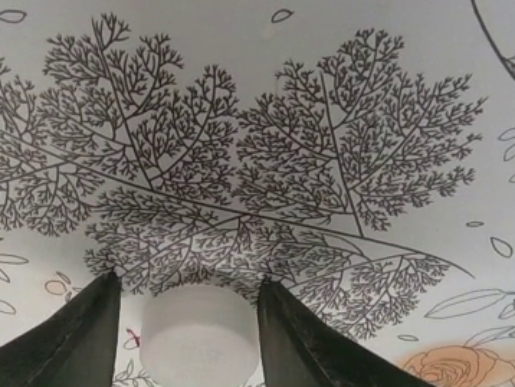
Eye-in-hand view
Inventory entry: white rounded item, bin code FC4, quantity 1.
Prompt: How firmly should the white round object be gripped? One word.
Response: Gently

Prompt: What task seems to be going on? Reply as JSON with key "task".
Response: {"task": "grasping a white rounded object"}

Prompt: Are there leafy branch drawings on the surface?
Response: Yes, in dark line art.

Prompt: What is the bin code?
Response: It's FC4.

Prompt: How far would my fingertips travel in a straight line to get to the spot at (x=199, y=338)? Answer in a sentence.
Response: The spot at (x=199, y=338) is located 1.3 centimeters from the end effector's fingertips.

